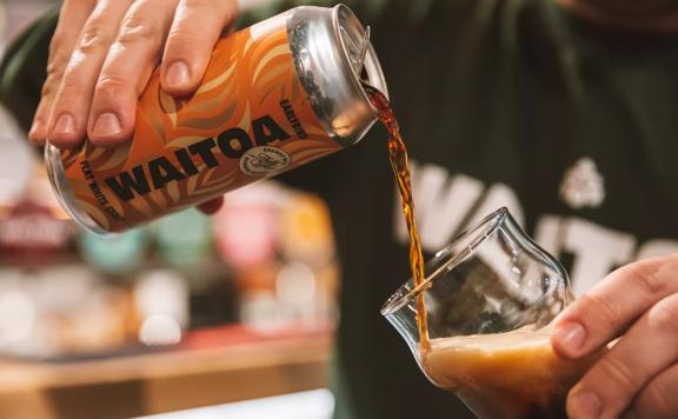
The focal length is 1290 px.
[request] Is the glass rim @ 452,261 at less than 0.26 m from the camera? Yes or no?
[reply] No.
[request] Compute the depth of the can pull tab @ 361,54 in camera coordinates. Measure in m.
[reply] 0.574 m.
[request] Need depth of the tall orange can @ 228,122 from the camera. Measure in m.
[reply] 0.564 m.
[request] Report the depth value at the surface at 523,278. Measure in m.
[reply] 0.571 m.
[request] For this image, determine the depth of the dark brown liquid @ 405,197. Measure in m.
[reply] 0.598 m.
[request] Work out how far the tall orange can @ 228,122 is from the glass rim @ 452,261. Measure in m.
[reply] 0.115 m.
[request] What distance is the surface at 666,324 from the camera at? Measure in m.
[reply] 0.547 m.
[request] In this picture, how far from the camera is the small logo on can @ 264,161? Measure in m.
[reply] 0.573 m.
